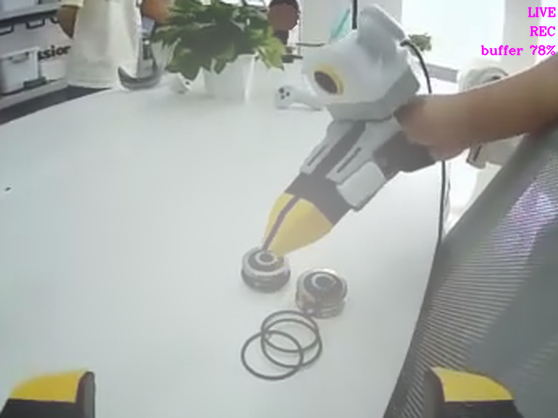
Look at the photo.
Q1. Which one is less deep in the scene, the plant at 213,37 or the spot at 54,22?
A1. The plant at 213,37

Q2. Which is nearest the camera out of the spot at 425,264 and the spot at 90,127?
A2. The spot at 425,264

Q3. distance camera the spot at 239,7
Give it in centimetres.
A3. About 82.5 cm

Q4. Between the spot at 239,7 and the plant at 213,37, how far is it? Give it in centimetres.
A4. About 11.8 cm

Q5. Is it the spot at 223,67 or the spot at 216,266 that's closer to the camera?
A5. The spot at 216,266

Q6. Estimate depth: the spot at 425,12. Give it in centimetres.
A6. About 445.7 cm

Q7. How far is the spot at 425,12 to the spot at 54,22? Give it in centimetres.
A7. About 494.7 cm

